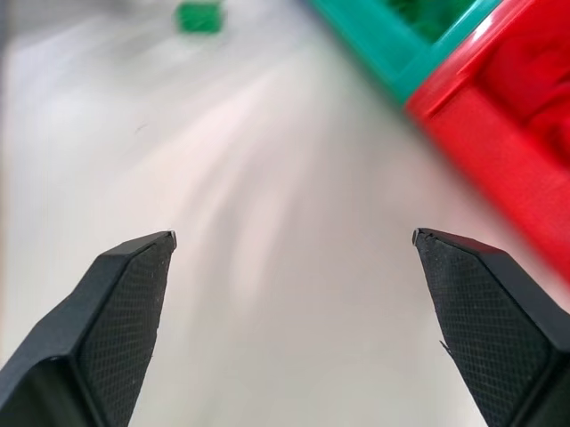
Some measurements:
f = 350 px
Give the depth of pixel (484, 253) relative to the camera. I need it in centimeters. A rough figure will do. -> About 8 cm
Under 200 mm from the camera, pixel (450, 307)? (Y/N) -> Y
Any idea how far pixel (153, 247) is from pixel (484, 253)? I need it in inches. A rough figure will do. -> About 3 in
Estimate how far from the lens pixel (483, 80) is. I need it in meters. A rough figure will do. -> About 0.17 m
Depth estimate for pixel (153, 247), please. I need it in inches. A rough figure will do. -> About 3 in
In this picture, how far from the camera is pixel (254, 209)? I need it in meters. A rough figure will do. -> About 0.19 m
